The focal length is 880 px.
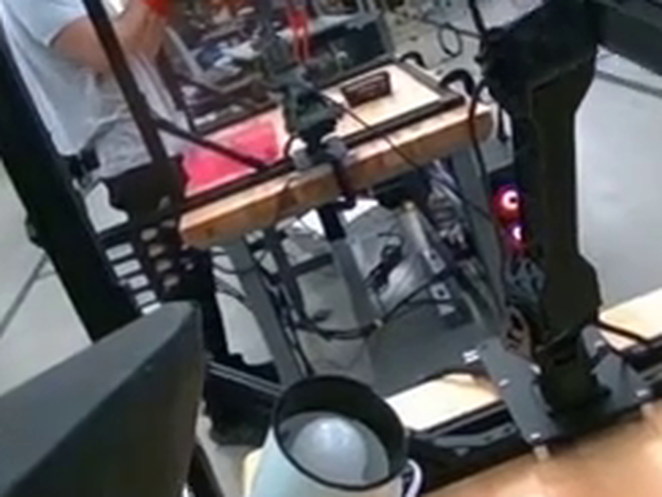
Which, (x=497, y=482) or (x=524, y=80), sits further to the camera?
(x=497, y=482)

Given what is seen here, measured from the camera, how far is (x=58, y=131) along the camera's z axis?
241.4cm

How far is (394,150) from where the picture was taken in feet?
6.705

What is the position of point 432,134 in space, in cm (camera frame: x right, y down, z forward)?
(24.1, -26.9, 205.1)

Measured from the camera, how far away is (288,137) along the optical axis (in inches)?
89.29

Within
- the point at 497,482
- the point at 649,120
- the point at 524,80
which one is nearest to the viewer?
the point at 524,80

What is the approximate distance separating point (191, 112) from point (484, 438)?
236.2cm

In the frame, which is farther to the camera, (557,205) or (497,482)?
(497,482)

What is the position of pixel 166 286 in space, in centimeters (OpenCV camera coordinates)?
(-41.0, 9.2, 226.6)

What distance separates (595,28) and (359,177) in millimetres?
1481

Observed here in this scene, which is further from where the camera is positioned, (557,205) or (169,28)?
(169,28)

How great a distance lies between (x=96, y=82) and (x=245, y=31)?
68.1 centimetres

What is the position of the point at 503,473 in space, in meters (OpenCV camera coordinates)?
(0.161, 0.207, 0.825)

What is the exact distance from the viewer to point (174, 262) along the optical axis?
7.238 ft

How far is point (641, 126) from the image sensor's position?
159.65 inches

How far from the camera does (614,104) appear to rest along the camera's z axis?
14.751 feet

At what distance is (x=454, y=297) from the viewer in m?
2.926

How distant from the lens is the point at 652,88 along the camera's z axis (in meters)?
4.433

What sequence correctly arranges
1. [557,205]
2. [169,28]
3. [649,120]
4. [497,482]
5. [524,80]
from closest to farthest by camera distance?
[524,80]
[557,205]
[497,482]
[169,28]
[649,120]

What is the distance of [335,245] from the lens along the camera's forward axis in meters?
3.359

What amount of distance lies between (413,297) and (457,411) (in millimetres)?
2033

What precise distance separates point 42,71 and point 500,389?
184.9cm

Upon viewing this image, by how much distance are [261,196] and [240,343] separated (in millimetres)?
967
